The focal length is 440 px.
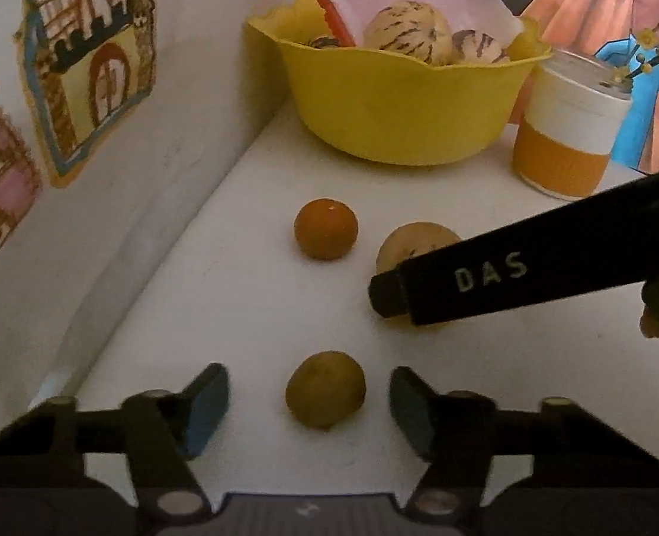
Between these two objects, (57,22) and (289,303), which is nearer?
(57,22)

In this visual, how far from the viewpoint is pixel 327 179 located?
285mm

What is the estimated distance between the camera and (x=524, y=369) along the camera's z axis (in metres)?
0.181

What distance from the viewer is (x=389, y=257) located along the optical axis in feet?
0.631

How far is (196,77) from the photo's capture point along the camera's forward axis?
8.18 inches

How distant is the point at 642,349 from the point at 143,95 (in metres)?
0.274

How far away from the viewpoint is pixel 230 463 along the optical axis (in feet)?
0.456

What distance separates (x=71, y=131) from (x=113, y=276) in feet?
0.235

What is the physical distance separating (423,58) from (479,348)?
15.1 centimetres

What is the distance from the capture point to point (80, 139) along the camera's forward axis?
0.395 ft

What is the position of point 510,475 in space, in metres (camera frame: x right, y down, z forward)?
(0.073, 0.082, 0.152)

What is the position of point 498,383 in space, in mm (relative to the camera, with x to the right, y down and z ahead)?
(73, 49, 175)

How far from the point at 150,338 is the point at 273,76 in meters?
0.243

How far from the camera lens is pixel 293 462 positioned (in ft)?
0.467

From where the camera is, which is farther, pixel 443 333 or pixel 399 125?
pixel 399 125

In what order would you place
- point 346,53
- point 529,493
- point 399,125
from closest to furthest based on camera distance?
point 529,493, point 346,53, point 399,125

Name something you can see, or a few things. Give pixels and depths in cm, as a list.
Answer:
- small brownish-yellow fruit [325, 389]: 14.5 cm
- orange fruit [325, 230]: 21.6 cm
- tan fruit [417, 239]: 18.8 cm

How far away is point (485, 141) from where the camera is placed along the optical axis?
287 mm
